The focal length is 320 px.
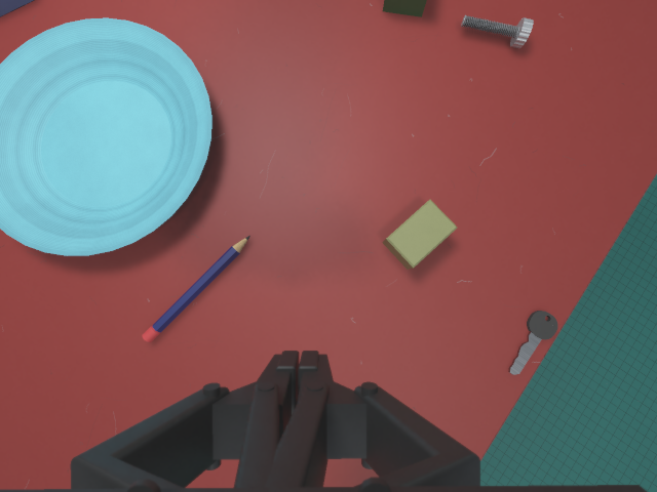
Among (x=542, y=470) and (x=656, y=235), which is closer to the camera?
(x=542, y=470)

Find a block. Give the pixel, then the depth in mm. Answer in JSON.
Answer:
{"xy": [419, 235], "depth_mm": 222}

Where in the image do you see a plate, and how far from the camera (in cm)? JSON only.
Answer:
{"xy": [98, 135], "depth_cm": 25.8}

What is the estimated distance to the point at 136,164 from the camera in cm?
25.4

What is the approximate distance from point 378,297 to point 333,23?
228 mm

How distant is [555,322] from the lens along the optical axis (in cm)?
23.0

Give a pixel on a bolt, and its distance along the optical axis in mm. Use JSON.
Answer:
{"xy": [501, 29], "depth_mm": 251}

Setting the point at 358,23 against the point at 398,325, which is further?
the point at 358,23

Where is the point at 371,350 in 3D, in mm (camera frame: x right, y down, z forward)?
(31, 75, 234)

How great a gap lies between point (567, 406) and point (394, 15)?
3.780 feet

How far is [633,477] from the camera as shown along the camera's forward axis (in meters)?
0.923

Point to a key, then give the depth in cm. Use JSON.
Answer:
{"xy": [534, 338], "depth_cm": 22.9}

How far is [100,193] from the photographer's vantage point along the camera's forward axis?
0.251m

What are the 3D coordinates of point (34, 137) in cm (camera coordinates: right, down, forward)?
(-23.4, -8.6, 25.7)

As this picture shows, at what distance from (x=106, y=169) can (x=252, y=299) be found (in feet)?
0.508

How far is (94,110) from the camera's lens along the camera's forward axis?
0.854ft

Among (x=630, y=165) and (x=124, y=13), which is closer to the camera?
(x=630, y=165)

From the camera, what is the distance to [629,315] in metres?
0.979

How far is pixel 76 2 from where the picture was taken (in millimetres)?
278

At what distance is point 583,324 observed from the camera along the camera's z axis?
98.0 centimetres

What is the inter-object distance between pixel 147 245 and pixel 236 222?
7.1 centimetres

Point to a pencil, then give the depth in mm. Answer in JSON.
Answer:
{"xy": [194, 291], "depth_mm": 236}
